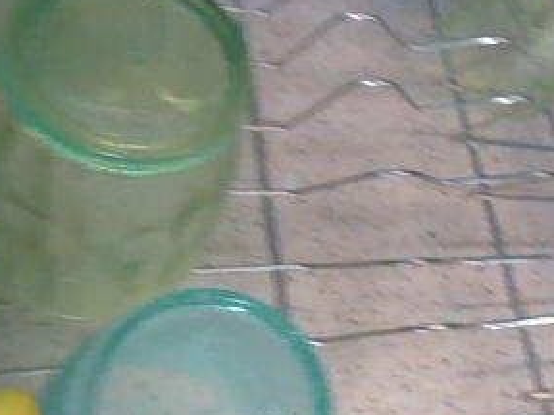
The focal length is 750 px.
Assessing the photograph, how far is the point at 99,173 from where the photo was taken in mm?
188

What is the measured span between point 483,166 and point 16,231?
245mm

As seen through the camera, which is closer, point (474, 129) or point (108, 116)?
point (108, 116)

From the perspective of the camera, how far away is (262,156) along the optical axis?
13.29 inches

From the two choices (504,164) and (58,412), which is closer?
(58,412)

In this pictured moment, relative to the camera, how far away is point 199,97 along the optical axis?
198 millimetres

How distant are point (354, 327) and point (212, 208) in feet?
0.392

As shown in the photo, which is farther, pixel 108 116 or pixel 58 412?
pixel 108 116

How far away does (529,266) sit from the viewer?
36.5 cm

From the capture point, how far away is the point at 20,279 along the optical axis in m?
0.238

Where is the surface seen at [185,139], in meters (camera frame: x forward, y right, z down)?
(0.193, -0.022, -0.017)

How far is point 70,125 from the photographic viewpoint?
18.5 centimetres

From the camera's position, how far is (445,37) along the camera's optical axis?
1.364ft

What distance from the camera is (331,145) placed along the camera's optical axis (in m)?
0.354

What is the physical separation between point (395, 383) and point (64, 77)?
0.628 feet

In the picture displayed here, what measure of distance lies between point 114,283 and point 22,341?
0.196 feet

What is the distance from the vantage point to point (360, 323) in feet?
1.049

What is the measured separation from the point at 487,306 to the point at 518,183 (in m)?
0.078

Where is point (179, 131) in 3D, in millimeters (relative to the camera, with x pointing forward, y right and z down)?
(193, -24, -19)

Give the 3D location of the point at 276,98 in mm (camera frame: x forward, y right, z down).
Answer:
(355, 0, -51)

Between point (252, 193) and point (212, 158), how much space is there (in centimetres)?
12.7

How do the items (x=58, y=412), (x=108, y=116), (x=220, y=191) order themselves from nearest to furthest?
(x=58, y=412)
(x=108, y=116)
(x=220, y=191)

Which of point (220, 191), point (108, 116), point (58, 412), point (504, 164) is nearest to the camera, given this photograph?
point (58, 412)
